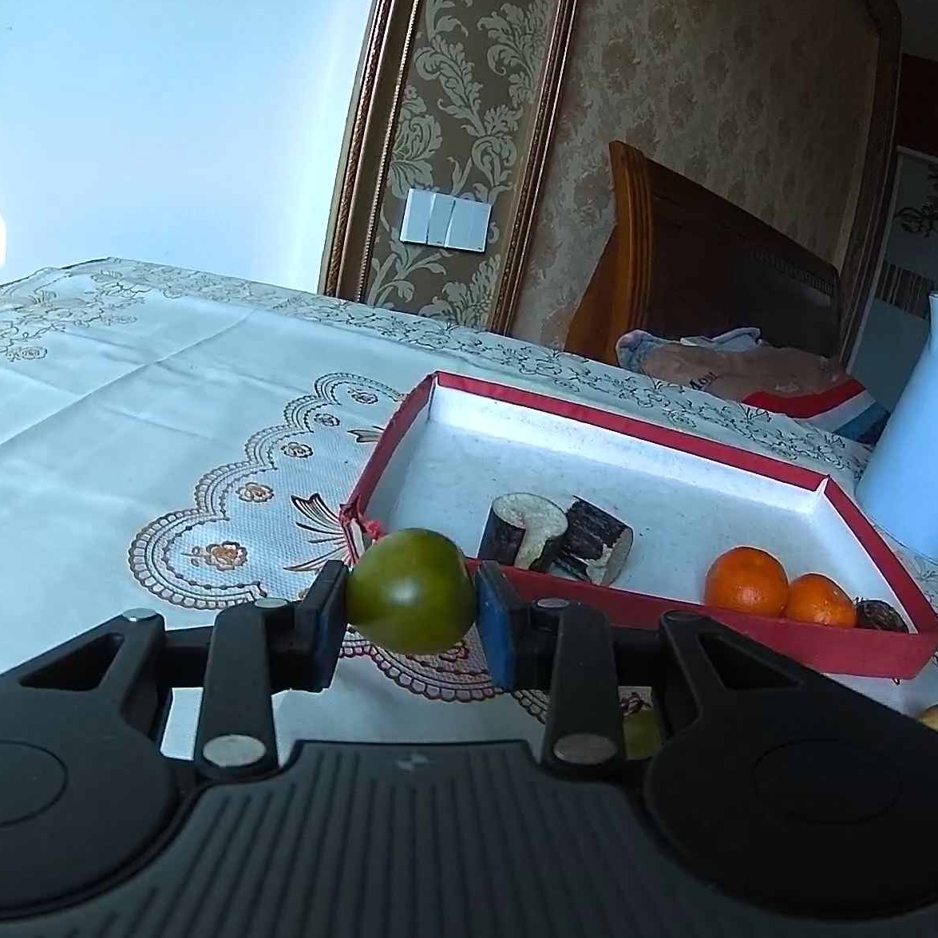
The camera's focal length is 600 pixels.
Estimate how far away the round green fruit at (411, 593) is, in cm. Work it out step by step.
Actual size ≈ 3.1 cm
Edges: (411, 528), (411, 655)
Apparent size = 655 - 528 = 127 px
Distance from the camera = focal length × actual size / apparent size = 600 × 3.1 / 127 = 14.6 cm
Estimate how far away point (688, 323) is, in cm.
138.0
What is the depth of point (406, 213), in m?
0.937
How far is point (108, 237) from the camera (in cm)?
77.6
